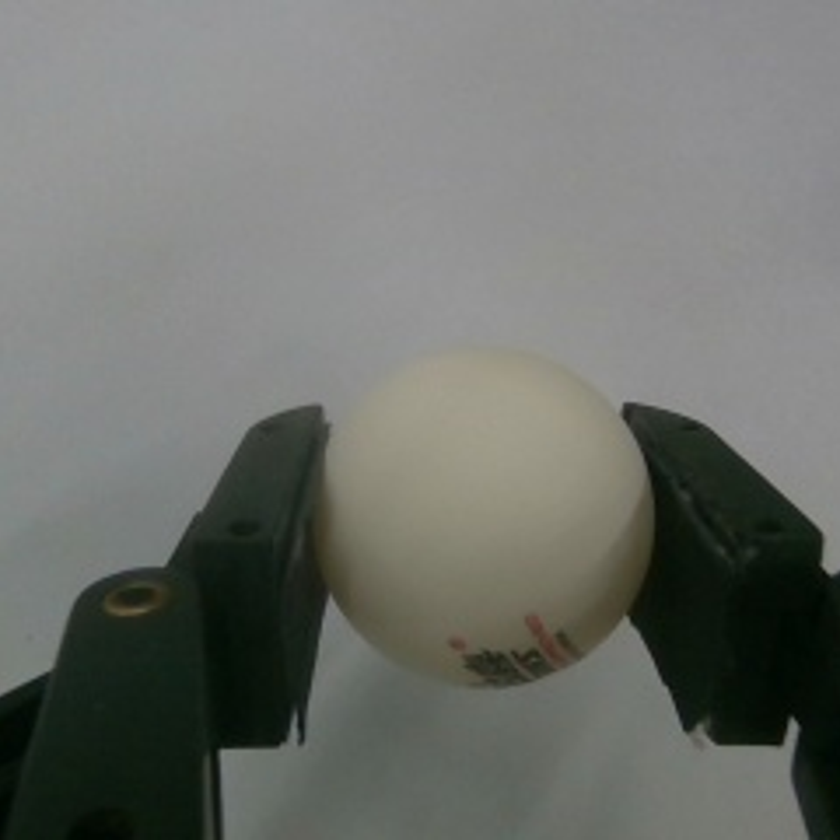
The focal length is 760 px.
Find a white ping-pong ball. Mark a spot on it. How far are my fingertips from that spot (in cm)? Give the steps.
Where the fingertips would meet: pixel (464, 470), depth ~ 11.4 cm
White ping-pong ball: pixel (484, 505), depth ~ 6.9 cm
Forward = object depth - fingertip depth = 6.9 - 11.4 = -4.5 cm
Right of the fingertips ~ -0.2 cm
Down from the fingertips ~ 0.0 cm
Distance = sqrt(forward**2 + right**2 + down**2) = sqrt((-4.5)**2 + (-0.2)**2 + 0.0**2) = 4.5 cm
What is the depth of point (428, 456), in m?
0.071
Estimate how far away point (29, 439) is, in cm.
15.6
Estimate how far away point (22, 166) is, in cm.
19.5
